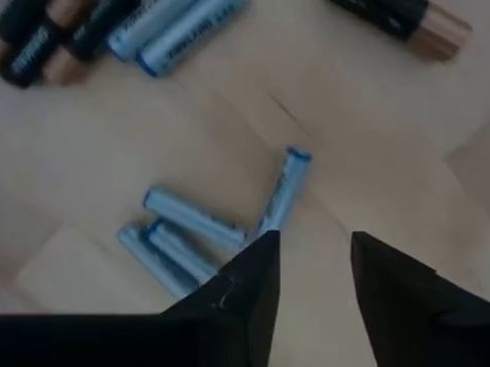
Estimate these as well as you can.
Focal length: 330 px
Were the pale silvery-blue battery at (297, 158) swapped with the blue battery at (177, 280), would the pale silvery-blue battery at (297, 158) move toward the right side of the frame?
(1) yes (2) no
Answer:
(2) no
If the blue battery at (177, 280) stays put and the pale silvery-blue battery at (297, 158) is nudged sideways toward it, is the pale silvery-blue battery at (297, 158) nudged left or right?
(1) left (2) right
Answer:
(1) left
